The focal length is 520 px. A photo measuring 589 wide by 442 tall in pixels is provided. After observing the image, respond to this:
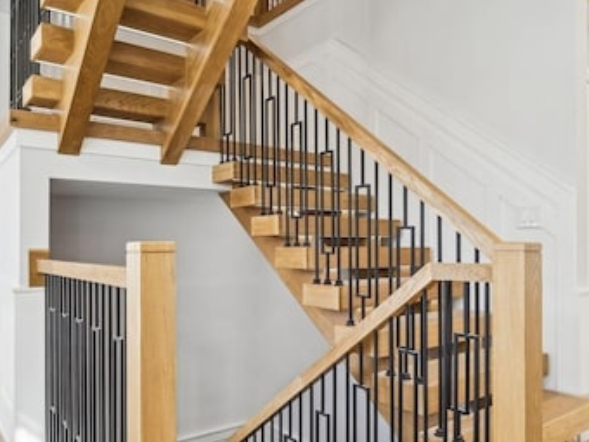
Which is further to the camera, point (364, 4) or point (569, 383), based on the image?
point (364, 4)

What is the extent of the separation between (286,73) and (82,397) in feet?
7.05

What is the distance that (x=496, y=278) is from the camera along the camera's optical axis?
162 cm

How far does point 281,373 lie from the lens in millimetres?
4528

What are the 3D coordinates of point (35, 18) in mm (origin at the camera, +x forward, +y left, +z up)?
(3353, 1581, 1232)

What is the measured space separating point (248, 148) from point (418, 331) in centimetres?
174

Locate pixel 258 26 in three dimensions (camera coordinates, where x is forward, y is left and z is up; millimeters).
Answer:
(5383, 344, 1931)

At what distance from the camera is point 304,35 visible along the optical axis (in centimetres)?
478

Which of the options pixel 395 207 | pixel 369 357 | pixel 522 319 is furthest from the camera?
pixel 395 207

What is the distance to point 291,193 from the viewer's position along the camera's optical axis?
309cm

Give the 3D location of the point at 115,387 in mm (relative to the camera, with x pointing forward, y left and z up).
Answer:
(1761, 609, -570)

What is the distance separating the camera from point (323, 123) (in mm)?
4244

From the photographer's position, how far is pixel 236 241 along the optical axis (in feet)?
14.7

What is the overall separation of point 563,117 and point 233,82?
7.90 feet

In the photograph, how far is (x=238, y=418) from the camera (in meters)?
4.36

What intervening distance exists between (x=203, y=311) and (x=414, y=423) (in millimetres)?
2596

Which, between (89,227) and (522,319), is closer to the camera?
(522,319)

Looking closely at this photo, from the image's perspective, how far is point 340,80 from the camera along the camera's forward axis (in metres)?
4.31

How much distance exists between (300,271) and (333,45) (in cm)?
225

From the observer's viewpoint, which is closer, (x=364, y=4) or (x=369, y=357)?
(x=369, y=357)

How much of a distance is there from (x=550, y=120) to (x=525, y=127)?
0.47ft

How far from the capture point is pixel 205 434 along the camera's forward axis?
4.16m

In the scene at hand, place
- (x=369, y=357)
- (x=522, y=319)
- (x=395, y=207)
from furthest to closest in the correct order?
(x=395, y=207) > (x=369, y=357) > (x=522, y=319)
